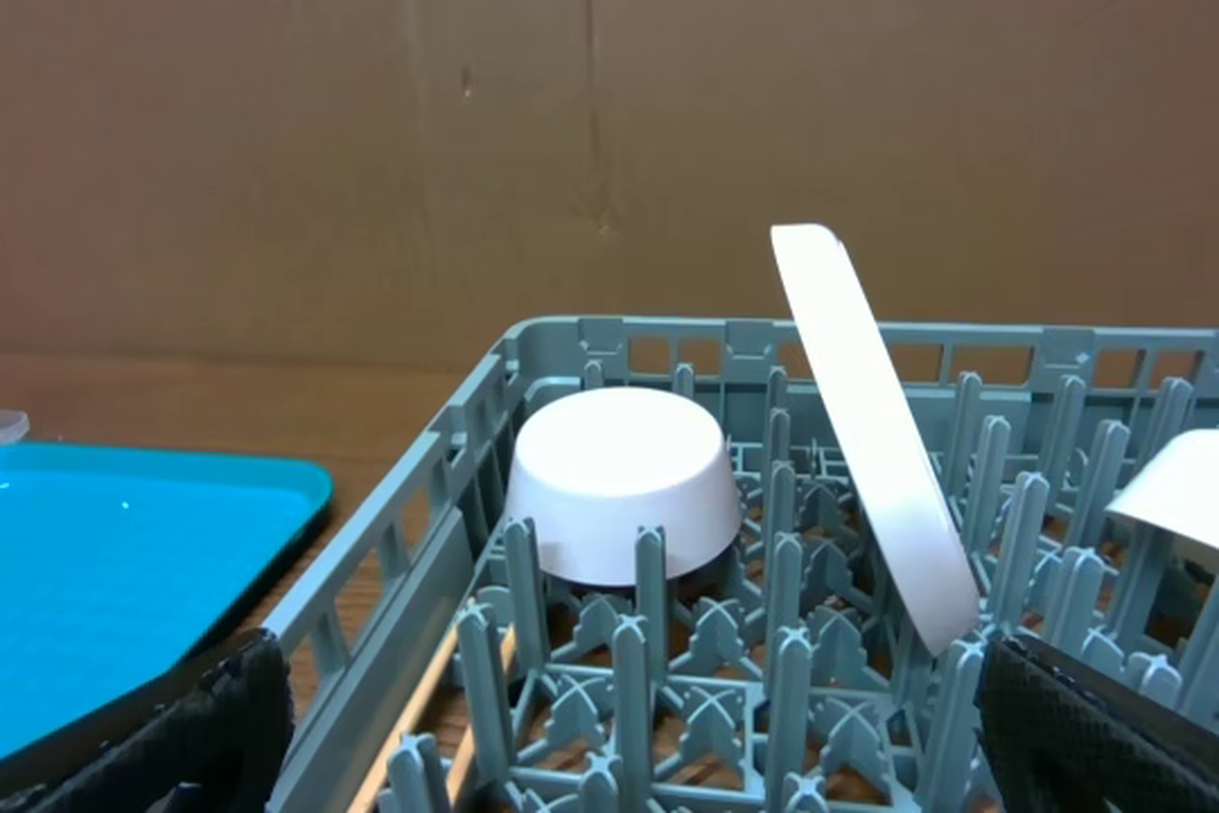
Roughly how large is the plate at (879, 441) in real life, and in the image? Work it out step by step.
Actual size ≈ 15.3 cm
Edge pixels: (798, 225), (954, 637)
Size in pixels = √((954 − 798)² + (637 − 225)²) = 441 px
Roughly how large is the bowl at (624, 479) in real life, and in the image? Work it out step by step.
Actual size ≈ 10.5 cm
Edge pixels: (507, 507), (729, 466)
Size in pixels = √((729 − 507)² + (507 − 466)²) = 226 px
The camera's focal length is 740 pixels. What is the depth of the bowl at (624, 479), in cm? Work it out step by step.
Distance = focal length × actual size ÷ size in pixels = 740 × 10.5 ÷ 226 = 34.4 cm
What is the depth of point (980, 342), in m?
0.440
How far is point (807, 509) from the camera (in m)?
0.410
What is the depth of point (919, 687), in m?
0.292
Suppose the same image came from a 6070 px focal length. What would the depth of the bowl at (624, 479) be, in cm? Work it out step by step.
Distance = focal length × actual size ÷ size in pixels = 6070 × 10.5 ÷ 226 = 282.0 cm
